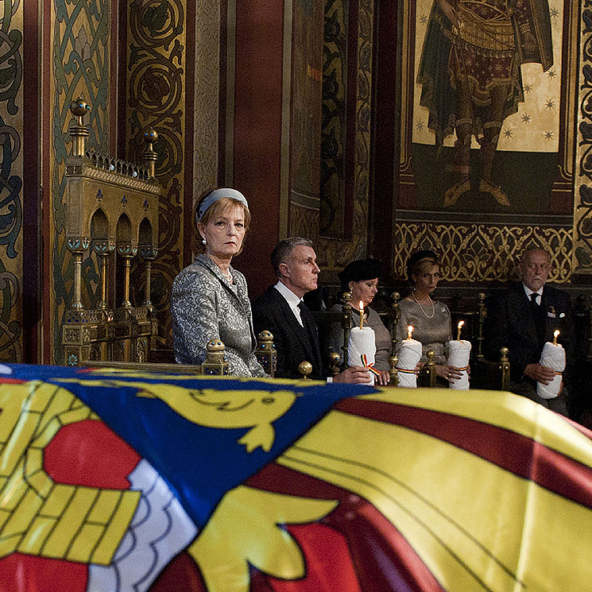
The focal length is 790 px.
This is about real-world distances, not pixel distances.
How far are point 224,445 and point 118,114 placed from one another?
359cm

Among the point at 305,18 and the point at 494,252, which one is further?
the point at 494,252

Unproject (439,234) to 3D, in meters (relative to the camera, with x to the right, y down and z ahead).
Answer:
(1.11, -0.48, 6.15)

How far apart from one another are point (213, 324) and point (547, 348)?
8.58ft

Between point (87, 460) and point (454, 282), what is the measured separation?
5207mm

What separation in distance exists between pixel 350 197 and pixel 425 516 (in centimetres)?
508

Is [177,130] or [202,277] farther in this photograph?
[177,130]

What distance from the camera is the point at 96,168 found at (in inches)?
111

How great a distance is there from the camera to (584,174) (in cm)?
615

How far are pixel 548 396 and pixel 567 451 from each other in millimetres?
3848

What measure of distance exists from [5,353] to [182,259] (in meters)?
1.45

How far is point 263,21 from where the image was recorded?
4605mm

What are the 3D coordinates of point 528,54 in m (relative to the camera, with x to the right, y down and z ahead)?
(1.83, -1.90, 6.21)

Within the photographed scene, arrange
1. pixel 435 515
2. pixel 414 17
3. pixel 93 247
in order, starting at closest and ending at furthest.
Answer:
1. pixel 435 515
2. pixel 93 247
3. pixel 414 17

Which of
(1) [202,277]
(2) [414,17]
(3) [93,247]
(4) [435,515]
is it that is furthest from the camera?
(2) [414,17]

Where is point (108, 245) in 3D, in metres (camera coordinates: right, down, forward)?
(-0.69, -0.19, 2.92)

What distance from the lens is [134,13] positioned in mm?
4398

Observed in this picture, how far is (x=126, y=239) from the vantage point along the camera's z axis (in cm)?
317

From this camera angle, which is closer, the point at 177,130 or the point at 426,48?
the point at 177,130

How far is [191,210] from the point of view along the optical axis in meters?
4.48

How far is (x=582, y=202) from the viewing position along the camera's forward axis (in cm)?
614

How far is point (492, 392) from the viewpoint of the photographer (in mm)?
1183

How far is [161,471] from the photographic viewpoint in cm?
111
